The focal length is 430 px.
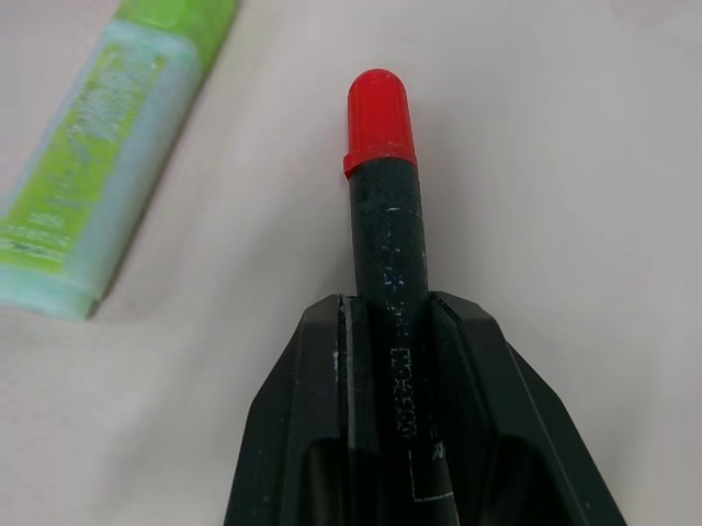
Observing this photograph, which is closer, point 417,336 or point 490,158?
point 417,336

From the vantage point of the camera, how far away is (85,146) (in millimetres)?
92

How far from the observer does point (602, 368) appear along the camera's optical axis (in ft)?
0.337

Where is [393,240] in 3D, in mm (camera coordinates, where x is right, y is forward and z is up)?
(10, 92, 5)

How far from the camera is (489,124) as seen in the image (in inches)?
4.85

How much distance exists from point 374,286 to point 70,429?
2.71 inches

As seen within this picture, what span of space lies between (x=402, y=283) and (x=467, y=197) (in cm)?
4.0

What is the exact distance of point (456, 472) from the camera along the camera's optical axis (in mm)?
70

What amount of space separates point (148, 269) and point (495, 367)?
7.7 centimetres

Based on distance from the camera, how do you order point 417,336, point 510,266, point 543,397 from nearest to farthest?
1. point 543,397
2. point 417,336
3. point 510,266

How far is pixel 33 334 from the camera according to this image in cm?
9.2

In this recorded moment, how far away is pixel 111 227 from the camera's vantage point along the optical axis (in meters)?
0.092

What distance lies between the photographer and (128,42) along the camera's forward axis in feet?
0.347

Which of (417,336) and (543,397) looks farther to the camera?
(417,336)

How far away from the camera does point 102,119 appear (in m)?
0.095

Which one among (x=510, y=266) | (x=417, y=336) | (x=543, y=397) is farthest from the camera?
(x=510, y=266)

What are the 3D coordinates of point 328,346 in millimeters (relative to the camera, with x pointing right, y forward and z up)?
(-3, 70, -14)

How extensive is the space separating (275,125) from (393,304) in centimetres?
6.1

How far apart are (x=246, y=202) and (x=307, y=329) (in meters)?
0.045

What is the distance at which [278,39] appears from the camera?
0.127 metres

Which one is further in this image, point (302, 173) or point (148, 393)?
point (302, 173)

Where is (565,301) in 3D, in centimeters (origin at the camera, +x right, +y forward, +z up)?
(5.5, 10.8, -1.0)

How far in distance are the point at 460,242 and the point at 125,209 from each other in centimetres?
8.0
